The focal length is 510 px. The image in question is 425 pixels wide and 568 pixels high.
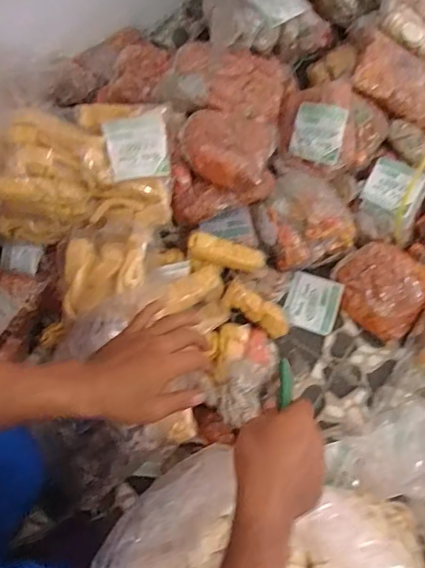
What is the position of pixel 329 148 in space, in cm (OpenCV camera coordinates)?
(20.7, -23.9, 88.0)

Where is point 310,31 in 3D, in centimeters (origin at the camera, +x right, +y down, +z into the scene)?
(18.3, -47.0, 92.6)

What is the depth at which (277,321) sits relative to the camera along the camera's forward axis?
87.6 centimetres

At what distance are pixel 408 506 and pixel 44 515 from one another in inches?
21.75

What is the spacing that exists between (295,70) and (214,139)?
40.3cm

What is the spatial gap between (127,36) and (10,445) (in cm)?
83.9

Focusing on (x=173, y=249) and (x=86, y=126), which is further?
(x=173, y=249)

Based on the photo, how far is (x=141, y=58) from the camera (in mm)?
976

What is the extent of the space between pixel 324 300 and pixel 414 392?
0.217m

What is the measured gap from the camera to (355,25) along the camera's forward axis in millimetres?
1035

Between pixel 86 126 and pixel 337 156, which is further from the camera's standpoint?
pixel 337 156

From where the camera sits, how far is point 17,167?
0.711m

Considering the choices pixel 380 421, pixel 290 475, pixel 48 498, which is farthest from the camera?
pixel 380 421

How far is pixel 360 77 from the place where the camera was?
2.861 feet

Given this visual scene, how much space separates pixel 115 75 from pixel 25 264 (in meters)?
0.420

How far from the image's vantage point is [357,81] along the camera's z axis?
2.875 feet

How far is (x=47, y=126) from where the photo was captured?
732 mm

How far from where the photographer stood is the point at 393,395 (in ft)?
2.831

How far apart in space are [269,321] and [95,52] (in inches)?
25.41

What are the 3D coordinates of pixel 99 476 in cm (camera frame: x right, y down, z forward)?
(-15.5, 26.6, 70.9)

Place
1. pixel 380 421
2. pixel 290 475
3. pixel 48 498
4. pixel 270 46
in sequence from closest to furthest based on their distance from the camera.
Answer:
pixel 290 475 < pixel 48 498 < pixel 380 421 < pixel 270 46

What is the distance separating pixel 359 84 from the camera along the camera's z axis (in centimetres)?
88.0

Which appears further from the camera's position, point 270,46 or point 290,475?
point 270,46
